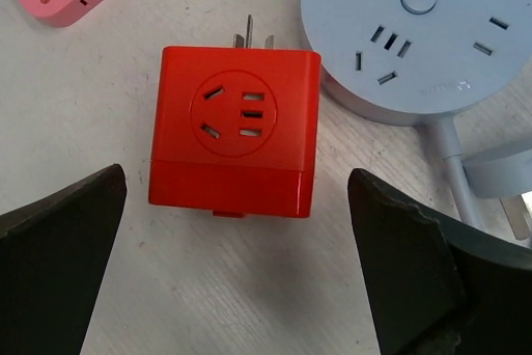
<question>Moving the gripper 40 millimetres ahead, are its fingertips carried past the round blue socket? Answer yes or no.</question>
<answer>no</answer>
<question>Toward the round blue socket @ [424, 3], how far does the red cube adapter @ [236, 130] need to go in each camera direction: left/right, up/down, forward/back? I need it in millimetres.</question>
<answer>right 77, up 53, forward 26</answer>
